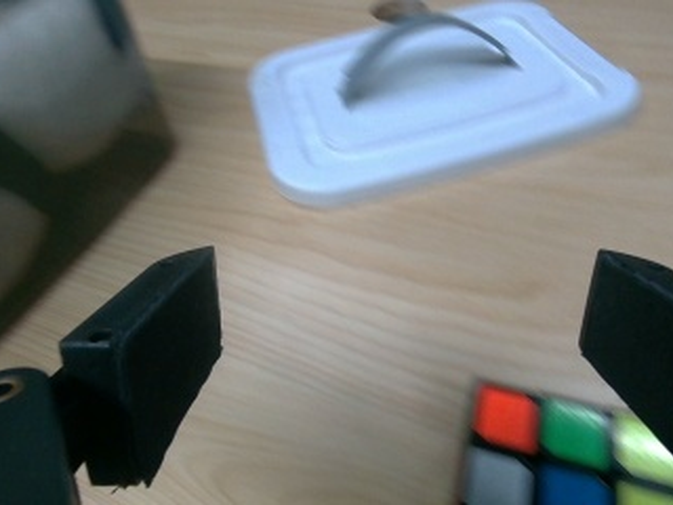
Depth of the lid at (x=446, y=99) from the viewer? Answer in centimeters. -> 30.1
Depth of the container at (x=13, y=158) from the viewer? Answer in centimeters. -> 22.2
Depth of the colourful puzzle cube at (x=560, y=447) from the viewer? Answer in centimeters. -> 11.8
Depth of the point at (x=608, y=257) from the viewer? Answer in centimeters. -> 8.5
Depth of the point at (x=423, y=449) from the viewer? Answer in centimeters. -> 17.8
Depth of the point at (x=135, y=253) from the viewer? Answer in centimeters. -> 26.3
